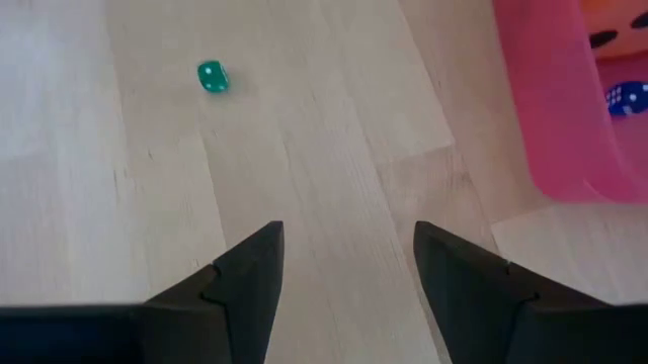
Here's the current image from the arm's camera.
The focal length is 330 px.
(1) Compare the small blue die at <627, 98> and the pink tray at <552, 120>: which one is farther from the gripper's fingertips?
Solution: the small blue die
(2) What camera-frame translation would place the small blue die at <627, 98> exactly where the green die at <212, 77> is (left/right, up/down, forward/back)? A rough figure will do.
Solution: left 23 centimetres, up 2 centimetres and forward 2 centimetres
